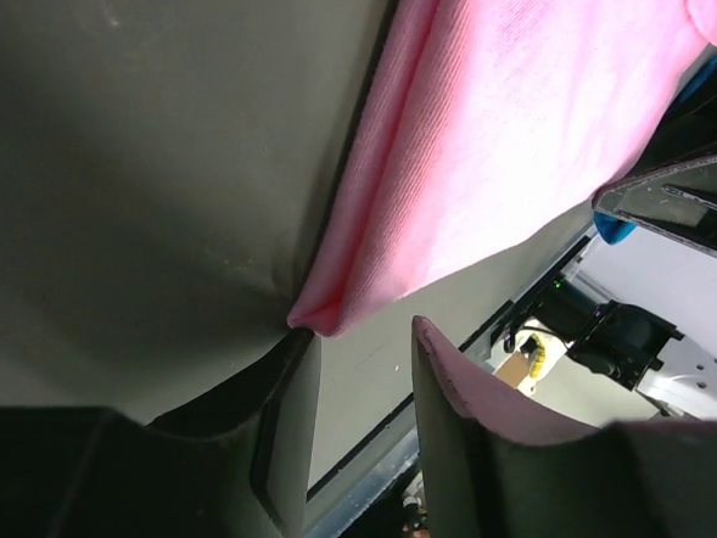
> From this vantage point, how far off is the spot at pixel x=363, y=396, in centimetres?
about 28.3 cm
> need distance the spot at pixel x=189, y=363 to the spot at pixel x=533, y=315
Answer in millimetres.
about 537 mm
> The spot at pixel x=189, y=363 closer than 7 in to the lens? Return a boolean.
true
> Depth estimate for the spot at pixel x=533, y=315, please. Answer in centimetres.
about 58.4 cm
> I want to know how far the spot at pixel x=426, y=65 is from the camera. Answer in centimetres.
about 8.5 cm
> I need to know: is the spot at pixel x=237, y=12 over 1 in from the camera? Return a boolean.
true
